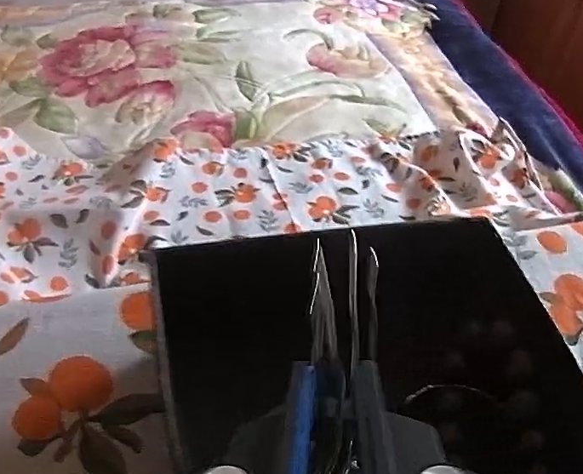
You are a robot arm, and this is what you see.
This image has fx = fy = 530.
(1) Pixel (88, 298) or pixel (409, 230), which one's closer?
Solution: Pixel (409, 230) is in front.
(2) closer to camera: pixel (19, 19) or pixel (282, 459)?
Solution: Pixel (282, 459) is nearer the lens.
(3) In this picture, how far from the camera is pixel (374, 463)? [centimetres]
Solution: Estimated at 8.2 centimeters.
(4) Which is nearer in depth, pixel (83, 254) or pixel (311, 426)?
Solution: Should be pixel (311, 426).
(5) how far is pixel (88, 298) from pixel (374, 463) in real life
[centimetres]
Solution: 17.0 centimeters or so.
